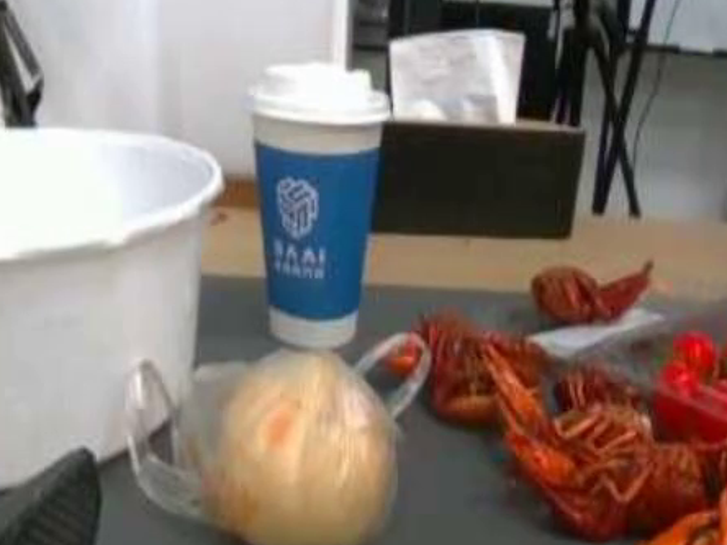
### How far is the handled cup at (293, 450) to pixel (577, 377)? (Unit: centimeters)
17.9

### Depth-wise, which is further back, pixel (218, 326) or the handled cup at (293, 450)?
pixel (218, 326)

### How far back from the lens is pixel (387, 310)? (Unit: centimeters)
56.9

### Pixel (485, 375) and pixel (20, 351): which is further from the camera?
pixel (485, 375)

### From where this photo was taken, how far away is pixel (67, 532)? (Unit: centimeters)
10.9

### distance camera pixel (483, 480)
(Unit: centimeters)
37.8

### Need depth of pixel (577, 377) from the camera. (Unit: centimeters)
42.1

